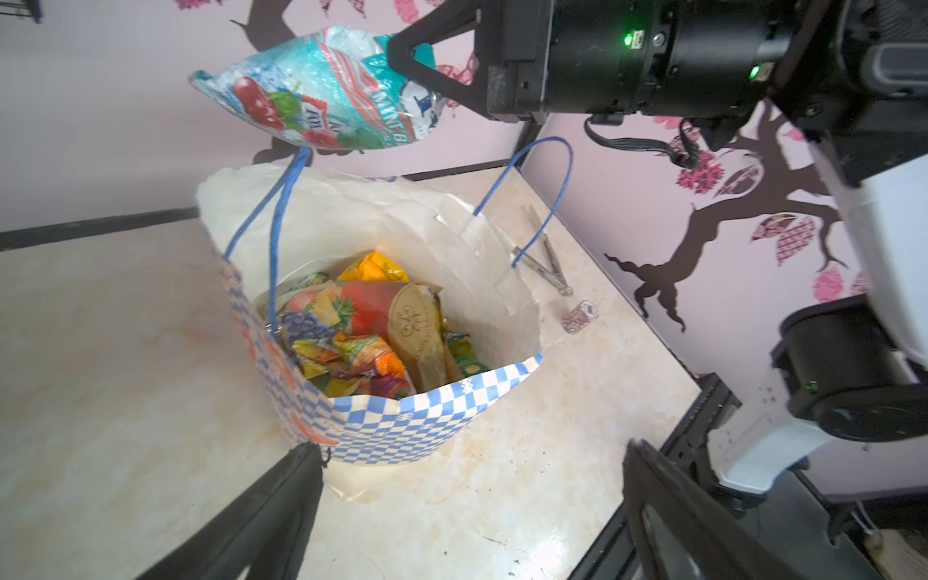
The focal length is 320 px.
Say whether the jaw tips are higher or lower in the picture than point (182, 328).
lower
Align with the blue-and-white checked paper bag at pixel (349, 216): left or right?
left
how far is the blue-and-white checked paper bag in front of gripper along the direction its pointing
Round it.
roughly 33 cm
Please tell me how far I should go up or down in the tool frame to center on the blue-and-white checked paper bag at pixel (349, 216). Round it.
down 3 cm
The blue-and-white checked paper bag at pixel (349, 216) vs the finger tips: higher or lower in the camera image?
higher
